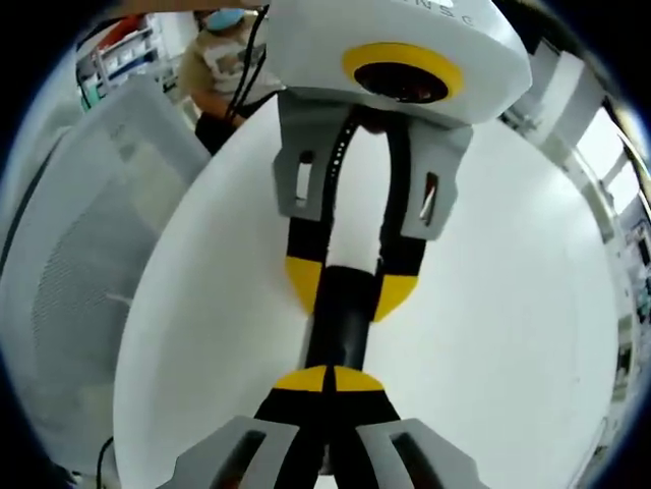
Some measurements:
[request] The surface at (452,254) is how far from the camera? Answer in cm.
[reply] approximately 17.9cm
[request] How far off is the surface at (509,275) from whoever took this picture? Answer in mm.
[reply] approximately 175mm
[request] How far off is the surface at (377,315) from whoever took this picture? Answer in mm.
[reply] approximately 137mm
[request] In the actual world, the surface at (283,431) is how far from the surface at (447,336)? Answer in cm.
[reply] approximately 15.0cm
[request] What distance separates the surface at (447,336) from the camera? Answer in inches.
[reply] approximately 5.9in
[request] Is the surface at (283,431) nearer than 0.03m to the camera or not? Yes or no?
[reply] no
